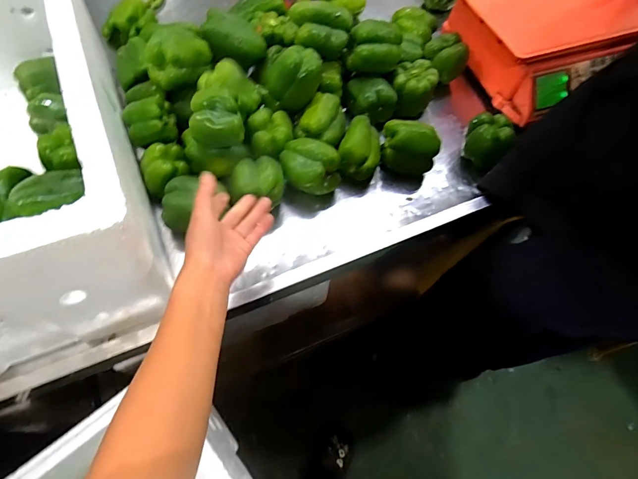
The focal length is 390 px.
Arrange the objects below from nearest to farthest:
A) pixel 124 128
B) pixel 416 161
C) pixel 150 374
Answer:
1. pixel 150 374
2. pixel 124 128
3. pixel 416 161

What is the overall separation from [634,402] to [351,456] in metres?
0.836

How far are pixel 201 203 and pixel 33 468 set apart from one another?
0.368 meters

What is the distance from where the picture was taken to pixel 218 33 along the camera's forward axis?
0.607 m

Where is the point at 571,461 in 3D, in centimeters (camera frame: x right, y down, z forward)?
(72.8, 64.4, 121.3)

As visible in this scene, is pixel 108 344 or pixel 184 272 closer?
pixel 184 272

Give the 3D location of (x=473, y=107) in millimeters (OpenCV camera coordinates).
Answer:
(310, -268, 828)

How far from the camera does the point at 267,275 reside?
1.823 feet

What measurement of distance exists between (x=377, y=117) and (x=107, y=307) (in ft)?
1.698

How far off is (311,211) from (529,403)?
1.032m

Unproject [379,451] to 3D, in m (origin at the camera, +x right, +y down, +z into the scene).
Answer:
(0.169, 0.610, 1.149)

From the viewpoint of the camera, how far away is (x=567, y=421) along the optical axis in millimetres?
1236

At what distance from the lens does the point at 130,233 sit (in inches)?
13.59

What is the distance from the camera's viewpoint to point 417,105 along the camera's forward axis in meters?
0.702

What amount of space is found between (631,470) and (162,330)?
4.701 ft

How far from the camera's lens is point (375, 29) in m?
0.642

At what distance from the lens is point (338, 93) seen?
0.667 meters

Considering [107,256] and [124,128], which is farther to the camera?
[124,128]

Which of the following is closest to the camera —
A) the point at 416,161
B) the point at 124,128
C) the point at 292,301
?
the point at 124,128

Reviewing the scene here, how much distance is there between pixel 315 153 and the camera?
57.1 centimetres

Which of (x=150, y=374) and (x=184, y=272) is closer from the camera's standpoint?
(x=150, y=374)

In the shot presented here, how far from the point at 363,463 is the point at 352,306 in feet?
1.481

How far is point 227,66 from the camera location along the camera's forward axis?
579 millimetres
